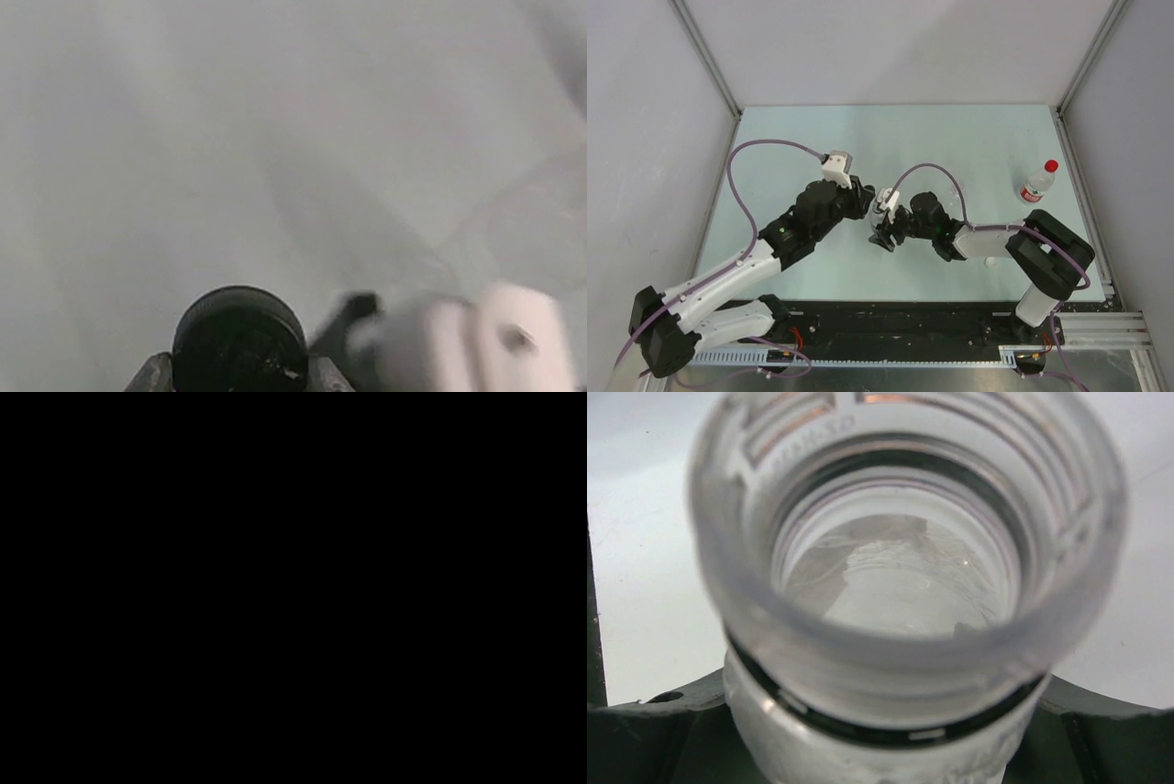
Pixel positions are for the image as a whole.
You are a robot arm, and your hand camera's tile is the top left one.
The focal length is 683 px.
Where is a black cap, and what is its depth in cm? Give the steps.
Location: (239, 359)
Edge pixels: (173, 359), (307, 359)
Size in the image = 307 − 173 = 134 px
True size ≈ 2.8 cm
Distance from the camera = focal length × true size / size in the image = 683 × 2.8 / 134 = 14.3 cm
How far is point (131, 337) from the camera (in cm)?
36.4
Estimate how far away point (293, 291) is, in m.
0.403
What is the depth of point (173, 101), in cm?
42.4
